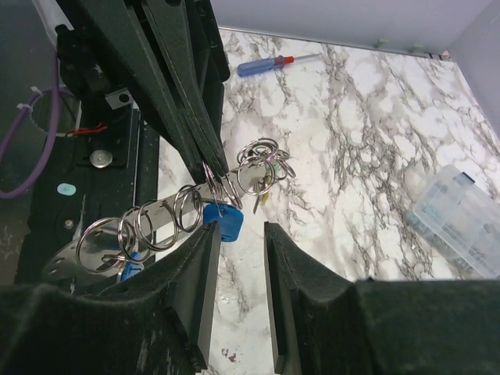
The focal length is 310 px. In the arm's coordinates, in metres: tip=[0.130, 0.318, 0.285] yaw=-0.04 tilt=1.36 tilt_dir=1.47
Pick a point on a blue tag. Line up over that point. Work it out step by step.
Blue tag: pixel (231, 220)
Spot straight below the gripper: (197, 303)
Offset right in the image ≈ -0.003 m
Offset up in the image ≈ 0.008 m
Image right, in the arm's axes = (cos(yaw), sin(yaw)) = (cos(-0.04), sin(-0.04)) = (0.999, -0.040)
Image up, in the arm's axes = (-sin(yaw), cos(yaw)) = (0.040, 0.999)
Move = offset right * image right + offset up * image up = -0.003 * (0.999, -0.040) + 0.008 * (0.040, 0.999) = (-0.003, 0.008) m
Target = tip + move = (0.130, 0.318) + (-0.003, 0.008) = (0.127, 0.326) m
Length of the move = sqrt((-0.003)^2 + 0.008^2) = 0.009 m
Already lined up (within 0.02 m)? 0.009 < 0.02, so yes
